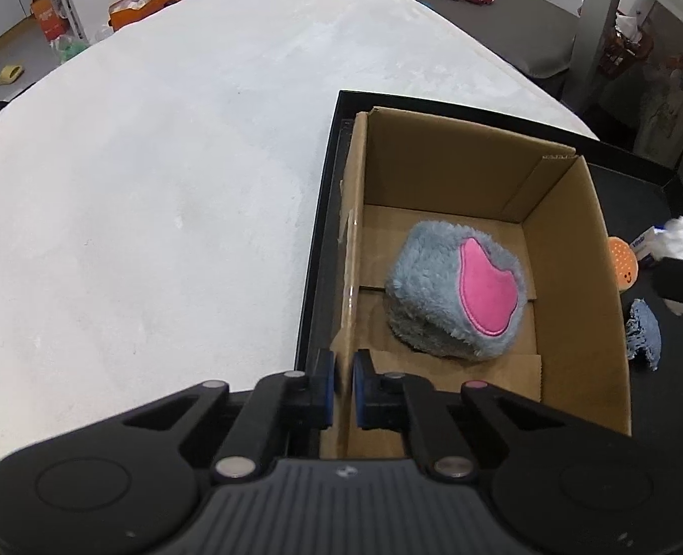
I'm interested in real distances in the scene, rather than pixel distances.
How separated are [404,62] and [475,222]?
23.7 cm

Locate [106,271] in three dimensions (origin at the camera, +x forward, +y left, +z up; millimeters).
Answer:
(270, 198, 4)

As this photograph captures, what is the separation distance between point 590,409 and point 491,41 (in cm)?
54.8

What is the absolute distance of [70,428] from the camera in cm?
21.5

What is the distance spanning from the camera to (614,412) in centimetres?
15.4

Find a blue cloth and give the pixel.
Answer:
(643,335)

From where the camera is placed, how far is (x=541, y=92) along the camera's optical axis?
0.371m

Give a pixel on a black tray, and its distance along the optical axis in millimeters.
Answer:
(320, 234), 272 millimeters

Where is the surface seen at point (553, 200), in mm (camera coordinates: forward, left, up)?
(235, -154, 55)

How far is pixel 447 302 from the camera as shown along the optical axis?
0.188 meters

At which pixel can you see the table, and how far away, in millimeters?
(148, 160), 317 millimeters

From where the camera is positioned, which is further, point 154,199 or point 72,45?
point 72,45

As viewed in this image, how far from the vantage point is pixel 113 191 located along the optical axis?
11.88 inches

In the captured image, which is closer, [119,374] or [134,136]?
[119,374]

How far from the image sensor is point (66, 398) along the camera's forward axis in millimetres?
224

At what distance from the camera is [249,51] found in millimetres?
388

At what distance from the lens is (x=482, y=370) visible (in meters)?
0.230

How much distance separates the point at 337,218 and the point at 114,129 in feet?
0.921

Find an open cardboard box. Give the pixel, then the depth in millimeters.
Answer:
(569, 255), 215 millimeters

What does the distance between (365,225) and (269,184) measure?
9.5 cm

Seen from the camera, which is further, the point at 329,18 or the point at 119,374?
the point at 329,18
